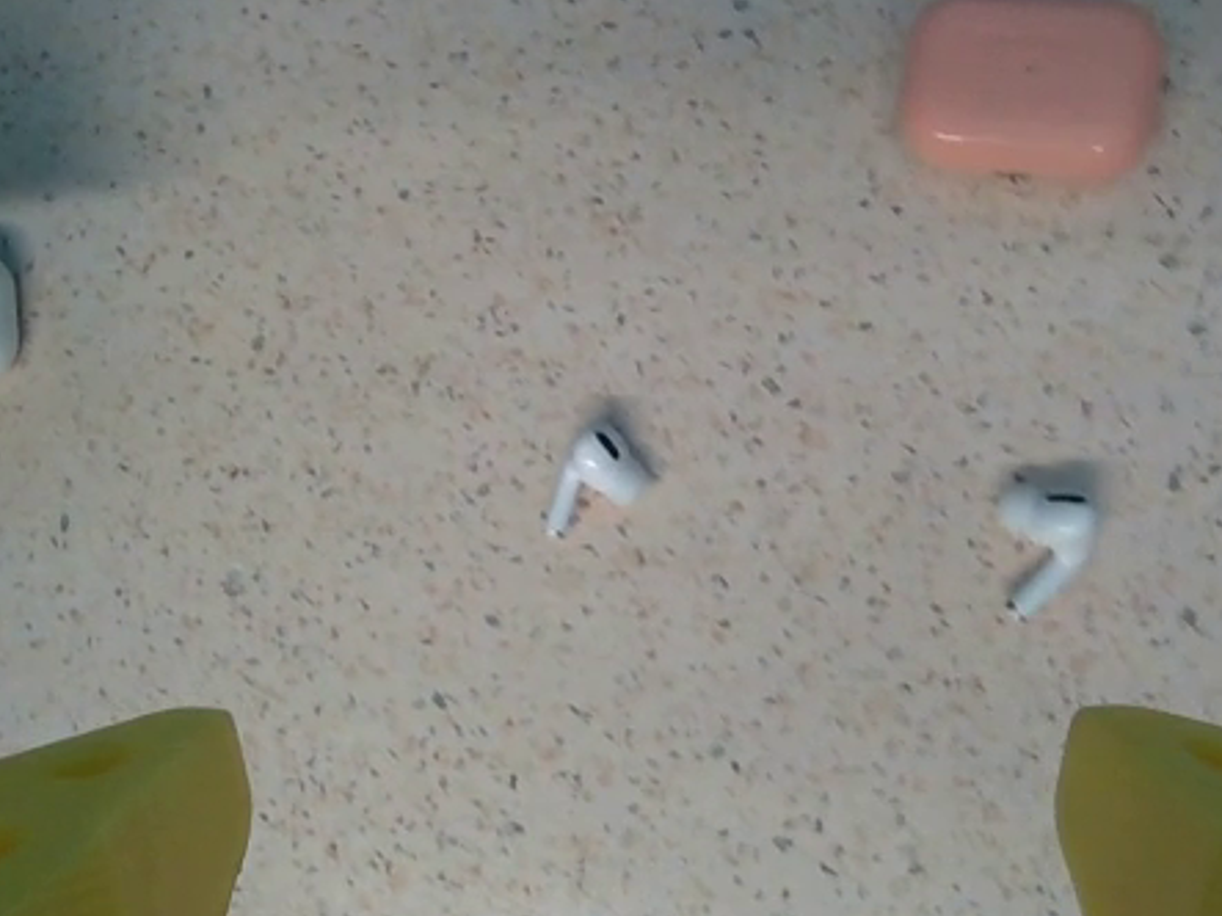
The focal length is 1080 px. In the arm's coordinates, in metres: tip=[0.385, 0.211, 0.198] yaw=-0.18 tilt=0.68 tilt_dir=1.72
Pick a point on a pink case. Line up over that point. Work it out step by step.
Pink case: at (1024, 86)
Where the gripper would land: (834, 628)
Error right in the image: about 0.051 m
Error up in the image: about 0.126 m
Image right, in the arm's axes = (cos(yaw), sin(yaw)) = (cos(-0.18), sin(-0.18)) = (0.984, -0.179)
Image up, in the arm's axes = (-sin(yaw), cos(yaw)) = (0.179, 0.984)
Move = error right * image right + error up * image up = 0.051 * (0.984, -0.179) + 0.126 * (0.179, 0.984) = (0.073, 0.115) m
New position = tip + move = (0.385, 0.211) + (0.073, 0.115) = (0.458, 0.326) m
Length of the move = sqrt(0.073^2 + 0.115^2) = 0.136 m
Already lined up (within 0.02 m)? 0.136 >= 0.02, so no
